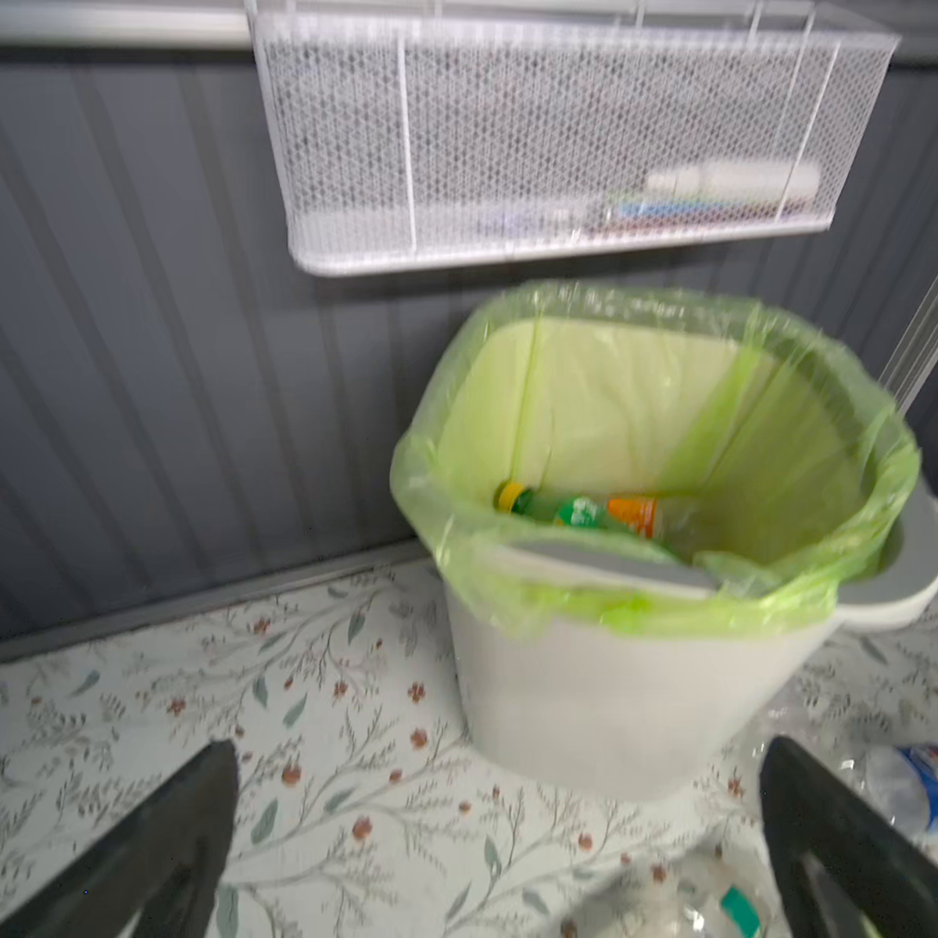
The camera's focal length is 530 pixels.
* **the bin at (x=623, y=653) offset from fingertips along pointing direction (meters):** 0.138
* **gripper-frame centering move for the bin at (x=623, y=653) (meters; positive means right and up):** [0.067, -0.111]
